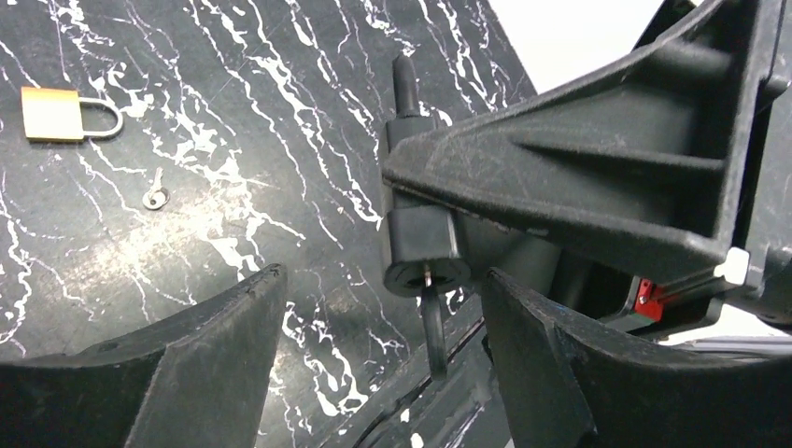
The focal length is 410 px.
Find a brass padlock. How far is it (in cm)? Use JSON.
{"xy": [50, 105], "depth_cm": 27.7}
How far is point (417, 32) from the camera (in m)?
0.513
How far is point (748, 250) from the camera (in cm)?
9.6
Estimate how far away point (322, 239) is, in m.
0.381
